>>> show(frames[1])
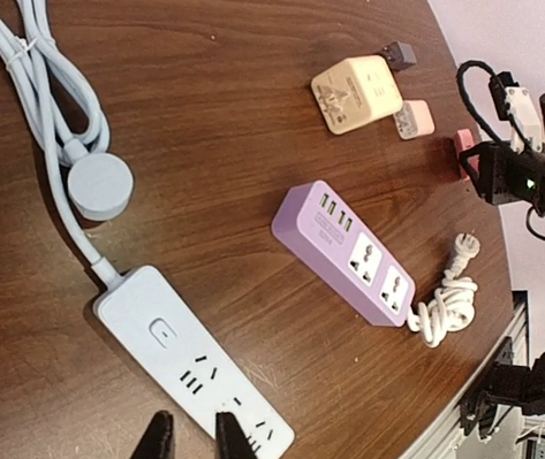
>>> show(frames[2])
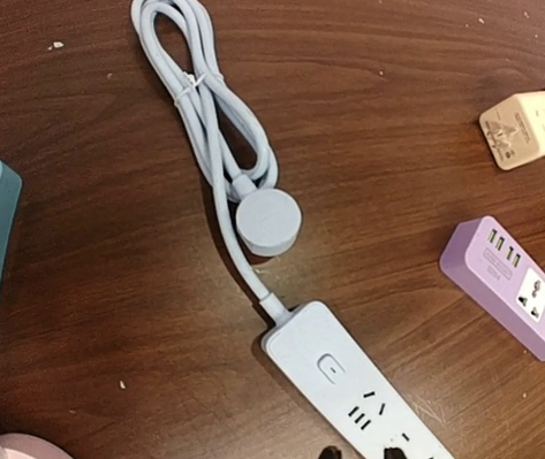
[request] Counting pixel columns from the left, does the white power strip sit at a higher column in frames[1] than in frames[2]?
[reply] no
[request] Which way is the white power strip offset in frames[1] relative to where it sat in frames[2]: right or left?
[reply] left
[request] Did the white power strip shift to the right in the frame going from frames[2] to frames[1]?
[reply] no
